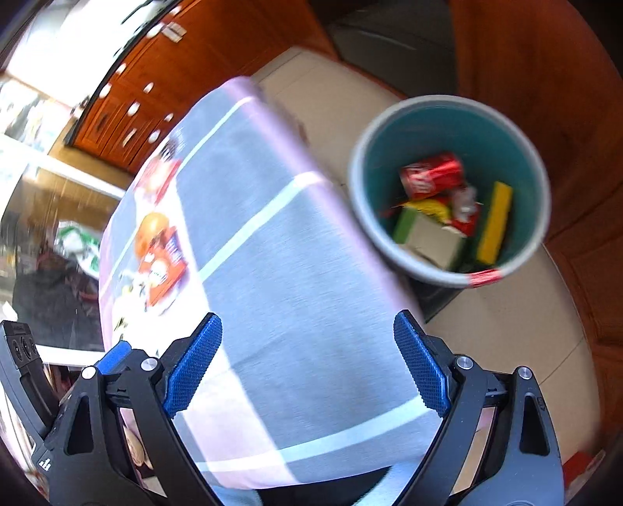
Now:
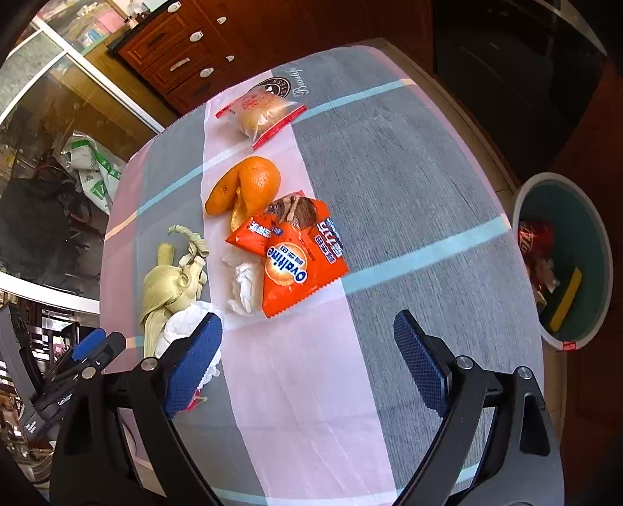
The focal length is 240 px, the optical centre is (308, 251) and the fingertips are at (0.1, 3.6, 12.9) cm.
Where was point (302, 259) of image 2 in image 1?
[164, 267]
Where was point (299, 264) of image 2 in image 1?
[163, 271]
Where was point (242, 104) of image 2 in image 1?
[145, 176]
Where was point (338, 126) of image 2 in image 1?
[195, 167]
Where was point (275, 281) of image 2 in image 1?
[154, 286]
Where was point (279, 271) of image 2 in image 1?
[155, 278]
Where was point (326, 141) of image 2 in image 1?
[187, 182]
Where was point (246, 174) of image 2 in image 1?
[144, 226]
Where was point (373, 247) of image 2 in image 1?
[210, 246]
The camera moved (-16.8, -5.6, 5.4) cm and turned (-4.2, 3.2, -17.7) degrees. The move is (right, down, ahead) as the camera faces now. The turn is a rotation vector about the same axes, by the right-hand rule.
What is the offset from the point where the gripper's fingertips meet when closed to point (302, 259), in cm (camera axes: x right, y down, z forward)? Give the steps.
Match in image 1: (164, 267)
Lens distortion: too large to triangulate
Depth by eye ≈ 17.3 cm
Right of the camera = (x − centre x) × depth / focal length = (302 − 308) × 17.3 / 240 = -0.4 cm
Down from the camera = (y − centre y) × depth / focal length = (259 − 251) × 17.3 / 240 = 0.6 cm
Offset = (right, down, depth) − fingertips = (-0.4, 0.6, 17.3) − (0.1, 3.6, 12.9) = (-0.5, -3.0, 4.4) cm
Between the fingers? no
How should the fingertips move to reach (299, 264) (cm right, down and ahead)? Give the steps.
Match in image 1: (163, 271)
Lens distortion: too large to triangulate
Depth by eye ≈ 17.2 cm
Right of the camera = (x − centre x) × depth / focal length = (299 − 308) × 17.2 / 240 = -0.6 cm
Down from the camera = (y − centre y) × depth / focal length = (264 − 251) × 17.2 / 240 = 0.9 cm
Offset = (right, down, depth) − fingertips = (-0.6, 0.9, 17.2) − (0.1, 3.6, 12.9) = (-0.7, -2.7, 4.3) cm
Between the fingers? no
